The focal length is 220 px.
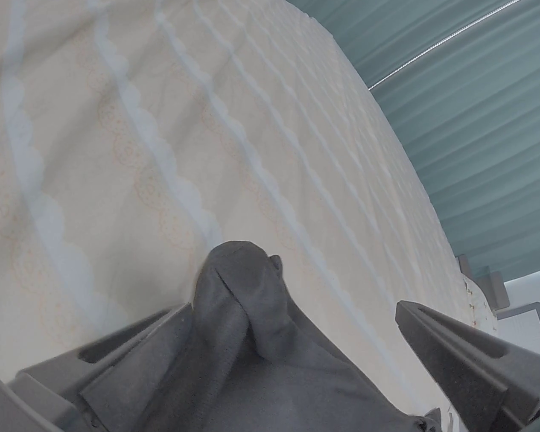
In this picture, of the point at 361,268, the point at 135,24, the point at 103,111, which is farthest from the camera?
the point at 361,268

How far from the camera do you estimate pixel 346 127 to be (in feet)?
1.295

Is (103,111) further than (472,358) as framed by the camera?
Yes

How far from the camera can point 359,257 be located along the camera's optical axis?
10.03 inches

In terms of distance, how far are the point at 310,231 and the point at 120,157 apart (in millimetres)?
165

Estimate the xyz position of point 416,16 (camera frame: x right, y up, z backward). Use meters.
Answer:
(0.794, 1.103, -0.773)

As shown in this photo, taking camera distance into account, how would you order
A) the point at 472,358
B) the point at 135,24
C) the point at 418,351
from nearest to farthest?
the point at 472,358, the point at 418,351, the point at 135,24

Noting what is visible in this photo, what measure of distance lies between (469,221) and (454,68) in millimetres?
964

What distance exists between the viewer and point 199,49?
0.189 meters

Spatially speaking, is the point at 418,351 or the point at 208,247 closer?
the point at 418,351

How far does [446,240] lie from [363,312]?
3.336 feet

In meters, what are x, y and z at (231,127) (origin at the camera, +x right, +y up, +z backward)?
(-0.035, 0.077, -0.185)

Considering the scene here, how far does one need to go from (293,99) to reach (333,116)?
0.401 ft

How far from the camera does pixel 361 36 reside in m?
1.004

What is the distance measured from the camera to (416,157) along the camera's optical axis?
3.827ft

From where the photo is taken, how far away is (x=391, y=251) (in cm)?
33.1

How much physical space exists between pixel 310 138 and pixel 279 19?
38.2cm

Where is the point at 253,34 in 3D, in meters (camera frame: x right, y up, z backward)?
(-0.032, 0.286, -0.285)

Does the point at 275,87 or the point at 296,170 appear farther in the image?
the point at 275,87

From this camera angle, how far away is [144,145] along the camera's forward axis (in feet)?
0.420

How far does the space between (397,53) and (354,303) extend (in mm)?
1404

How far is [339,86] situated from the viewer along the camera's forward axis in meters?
0.495

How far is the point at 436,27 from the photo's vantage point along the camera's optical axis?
2.438 ft
